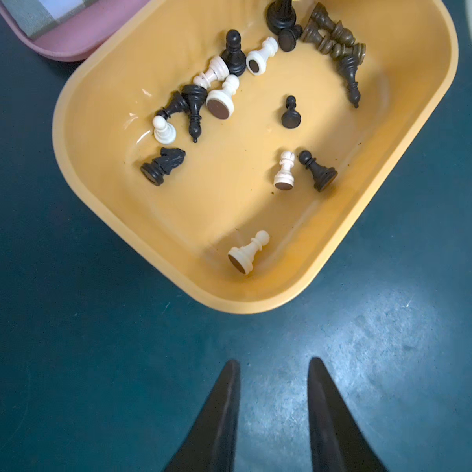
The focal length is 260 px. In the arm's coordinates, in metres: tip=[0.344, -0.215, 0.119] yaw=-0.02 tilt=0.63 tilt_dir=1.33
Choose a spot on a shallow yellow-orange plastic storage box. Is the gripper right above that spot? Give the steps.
Shallow yellow-orange plastic storage box: pixel (183, 222)
Going straight down, the gripper lands at: (250, 322)
Error right in the image ≈ -0.051 m
Error up in the image ≈ 0.070 m
Image right, in the arm's axes = (cos(yaw), sin(yaw)) = (cos(-0.02), sin(-0.02)) = (1.000, -0.020)
Image up, in the arm's axes = (-sin(yaw), cos(yaw)) = (0.020, 1.000)
Move = error right × image right + error up × image up = -0.051 × (1.000, -0.020) + 0.070 × (0.020, 1.000) = (-0.050, 0.071) m
Goal = tip + move = (0.344, -0.215) + (-0.050, 0.071) = (0.294, -0.144) m
Distance to move = √((-0.050)² + 0.071²) = 0.087 m
Lined up (within 0.02 m)? 0.087 ≥ 0.02, so no
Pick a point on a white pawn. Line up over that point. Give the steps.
White pawn: pixel (257, 58)
Going straight down, the gripper lands at: (250, 322)
Error right in the image ≈ 0.001 m
Error up in the image ≈ 0.189 m
Image right, in the arm's axes = (cos(yaw), sin(yaw)) = (cos(-0.02), sin(-0.02)) = (1.000, -0.020)
Image up, in the arm's axes = (-sin(yaw), cos(yaw)) = (0.020, 1.000)
Move = error right × image right + error up × image up = 0.001 × (1.000, -0.020) + 0.189 × (0.020, 1.000) = (0.005, 0.189) m
Goal = tip + move = (0.344, -0.215) + (0.005, 0.189) = (0.349, -0.026) m
Distance to move = √(0.005² + 0.189²) = 0.189 m
Already lined up (within 0.02 m)? 0.189 ≥ 0.02, so no
